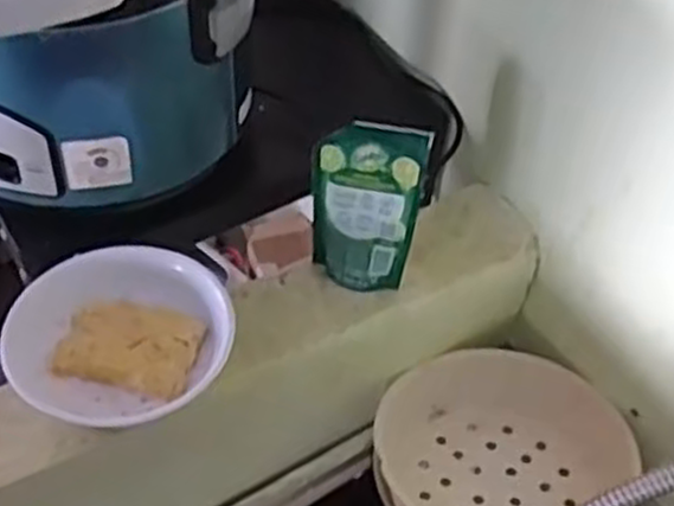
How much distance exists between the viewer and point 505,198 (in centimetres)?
81.3

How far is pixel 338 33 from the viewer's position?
102.0 centimetres

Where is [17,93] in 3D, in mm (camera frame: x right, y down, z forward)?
(-231, -115, 660)

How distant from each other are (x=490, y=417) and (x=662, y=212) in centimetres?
28.2

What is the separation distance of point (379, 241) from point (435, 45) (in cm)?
22.2

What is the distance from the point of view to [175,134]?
0.71 metres

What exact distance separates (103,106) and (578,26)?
0.36 m

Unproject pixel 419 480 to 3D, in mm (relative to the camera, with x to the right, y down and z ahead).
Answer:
(73, 200, 783)

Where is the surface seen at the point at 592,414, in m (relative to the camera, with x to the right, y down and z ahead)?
(0.243, 0.153, 0.844)

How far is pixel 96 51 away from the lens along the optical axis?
2.216ft

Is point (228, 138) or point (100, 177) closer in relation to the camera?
point (100, 177)

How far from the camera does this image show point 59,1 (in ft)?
1.43

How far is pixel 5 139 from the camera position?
0.63 meters

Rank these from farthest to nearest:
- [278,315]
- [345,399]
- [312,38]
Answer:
1. [312,38]
2. [345,399]
3. [278,315]

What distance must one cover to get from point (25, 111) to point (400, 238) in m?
0.30

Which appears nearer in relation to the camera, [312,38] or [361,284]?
[361,284]

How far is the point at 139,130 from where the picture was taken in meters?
0.71

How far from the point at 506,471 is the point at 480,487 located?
3.2 cm

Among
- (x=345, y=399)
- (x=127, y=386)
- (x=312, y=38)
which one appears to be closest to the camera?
(x=127, y=386)

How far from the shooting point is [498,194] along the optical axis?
81.8cm

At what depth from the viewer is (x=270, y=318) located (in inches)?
28.51

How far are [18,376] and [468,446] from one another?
1.348 ft

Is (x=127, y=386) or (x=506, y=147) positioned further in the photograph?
(x=506, y=147)
